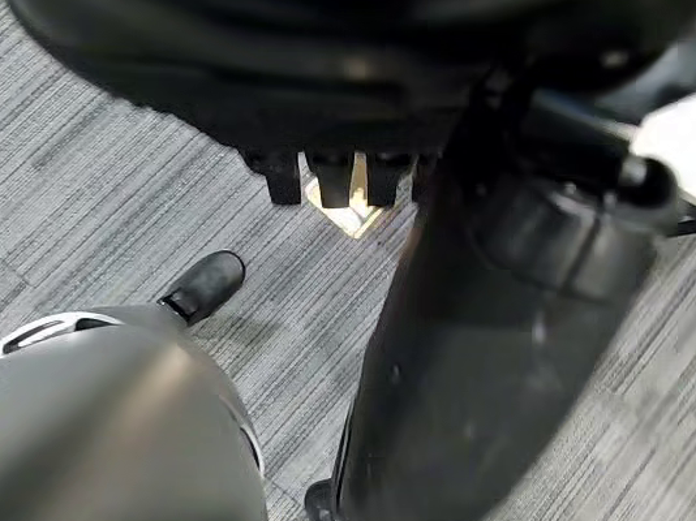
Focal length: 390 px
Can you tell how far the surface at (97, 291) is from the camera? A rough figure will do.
58 cm
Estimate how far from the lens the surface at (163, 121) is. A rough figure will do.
60 cm
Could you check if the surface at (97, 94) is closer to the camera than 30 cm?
no
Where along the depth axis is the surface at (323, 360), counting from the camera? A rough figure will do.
61 cm
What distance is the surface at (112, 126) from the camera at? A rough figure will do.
59 cm
